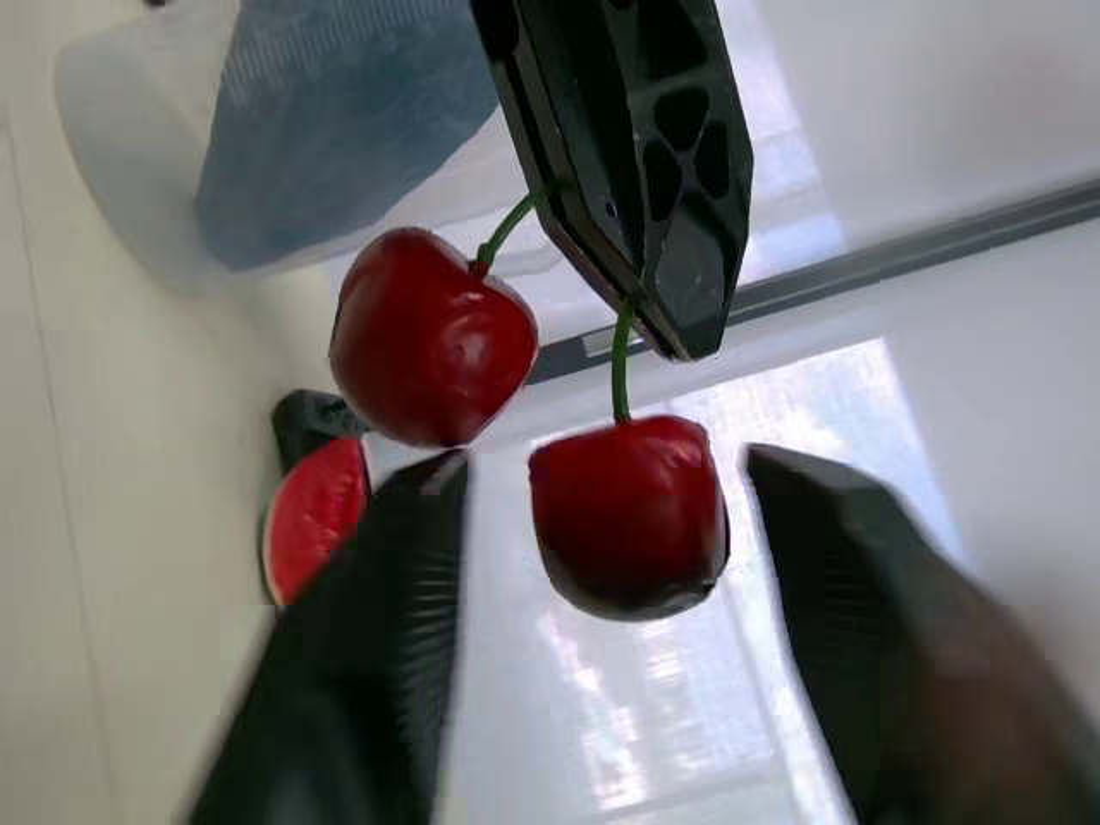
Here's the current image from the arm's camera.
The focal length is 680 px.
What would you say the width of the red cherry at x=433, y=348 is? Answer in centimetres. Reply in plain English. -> Probably around 3.2 centimetres.
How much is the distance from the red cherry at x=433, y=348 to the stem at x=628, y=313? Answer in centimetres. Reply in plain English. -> That's roughly 3.0 centimetres.
